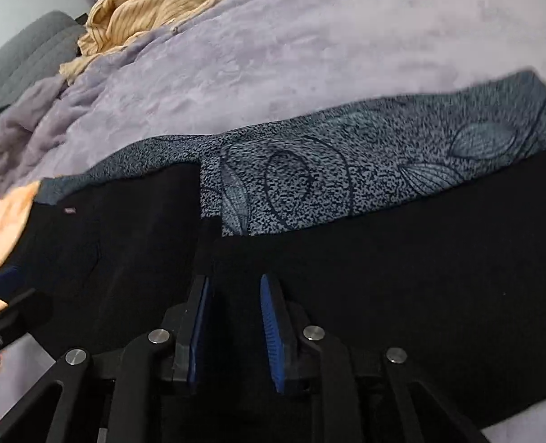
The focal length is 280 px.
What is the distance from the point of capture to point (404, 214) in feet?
0.382

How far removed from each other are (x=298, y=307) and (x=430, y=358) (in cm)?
5.6

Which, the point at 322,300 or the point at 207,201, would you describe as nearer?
the point at 322,300

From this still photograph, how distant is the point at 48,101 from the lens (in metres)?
0.501

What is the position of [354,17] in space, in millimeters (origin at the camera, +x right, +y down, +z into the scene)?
(105, -232, 247)

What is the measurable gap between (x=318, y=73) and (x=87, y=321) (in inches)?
10.39

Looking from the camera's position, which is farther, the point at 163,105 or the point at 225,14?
the point at 225,14

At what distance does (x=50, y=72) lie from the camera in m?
0.950

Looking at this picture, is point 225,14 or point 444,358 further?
point 225,14

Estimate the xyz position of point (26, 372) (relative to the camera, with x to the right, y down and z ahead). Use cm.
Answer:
(-22.0, 14.8, 15.0)

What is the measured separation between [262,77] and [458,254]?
22.7 centimetres

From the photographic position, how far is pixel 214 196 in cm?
15.3

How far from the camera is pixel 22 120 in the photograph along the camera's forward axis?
17.47 inches

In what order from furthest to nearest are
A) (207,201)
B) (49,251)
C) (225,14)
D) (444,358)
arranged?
(225,14) → (49,251) → (207,201) → (444,358)

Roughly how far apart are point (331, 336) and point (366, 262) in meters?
0.043

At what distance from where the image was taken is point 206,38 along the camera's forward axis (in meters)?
0.353

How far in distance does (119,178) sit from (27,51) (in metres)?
1.593

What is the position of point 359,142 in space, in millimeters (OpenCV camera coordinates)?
(42, -37, 124)

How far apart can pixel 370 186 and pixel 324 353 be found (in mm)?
78

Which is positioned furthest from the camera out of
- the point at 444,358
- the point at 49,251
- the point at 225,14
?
the point at 225,14

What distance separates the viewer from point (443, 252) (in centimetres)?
10.2

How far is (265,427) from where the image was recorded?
0.273 feet

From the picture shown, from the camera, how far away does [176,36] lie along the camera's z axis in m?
0.462
